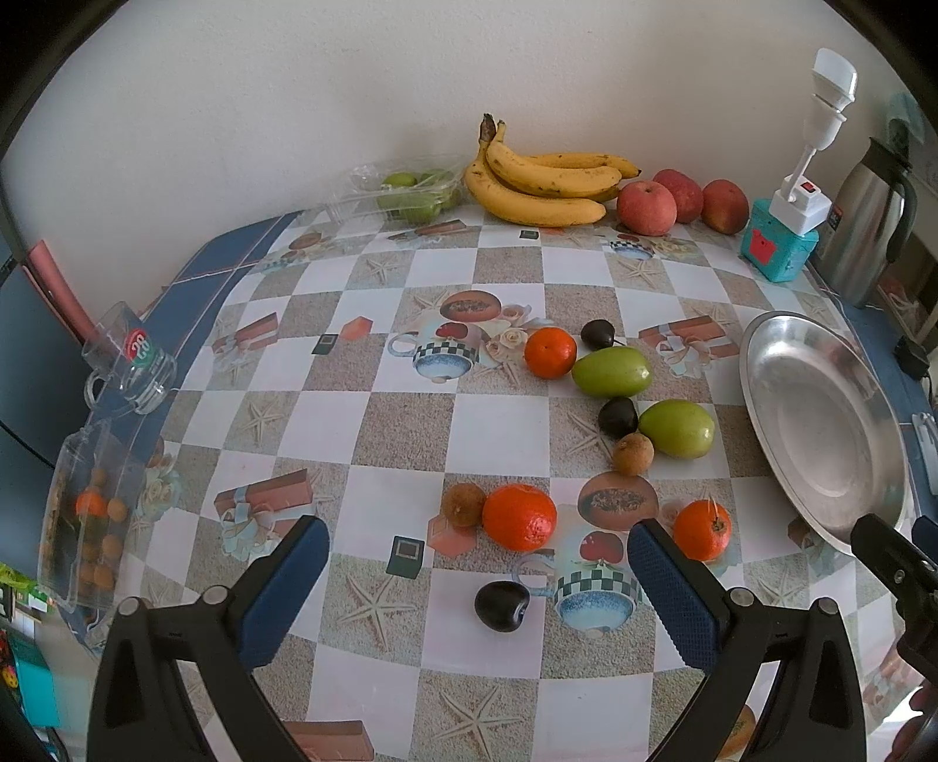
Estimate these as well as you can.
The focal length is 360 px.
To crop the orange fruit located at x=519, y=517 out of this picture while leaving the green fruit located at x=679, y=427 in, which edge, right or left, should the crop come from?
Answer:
Left
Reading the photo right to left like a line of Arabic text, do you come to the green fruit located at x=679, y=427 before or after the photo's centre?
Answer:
Before
